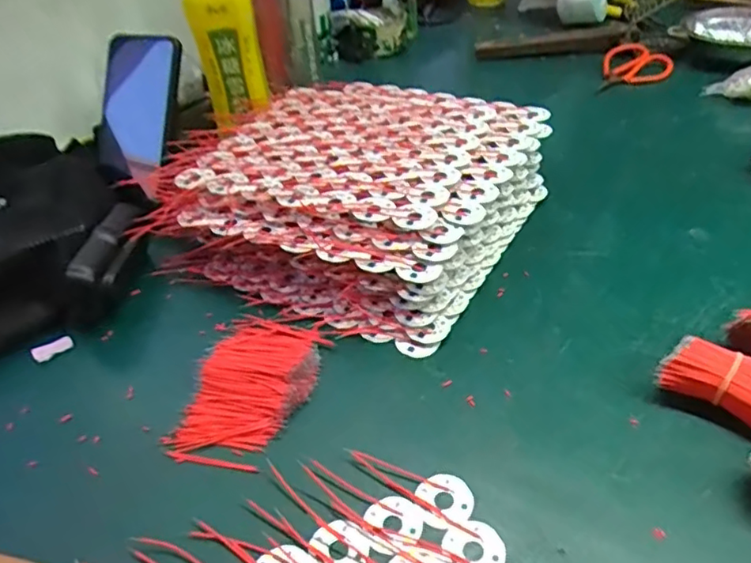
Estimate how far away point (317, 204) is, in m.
0.484
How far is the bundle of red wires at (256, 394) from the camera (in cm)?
39.1
